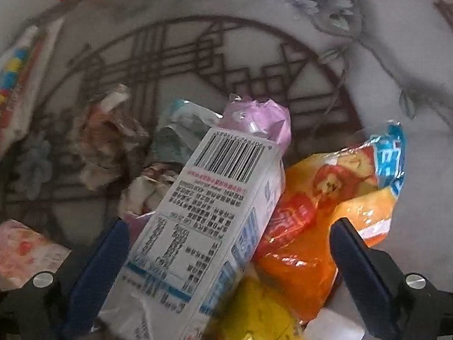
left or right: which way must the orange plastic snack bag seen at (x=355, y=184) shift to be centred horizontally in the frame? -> Left
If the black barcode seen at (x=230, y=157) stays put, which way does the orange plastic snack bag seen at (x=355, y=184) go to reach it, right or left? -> Left
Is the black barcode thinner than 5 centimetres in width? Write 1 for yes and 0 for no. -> 1
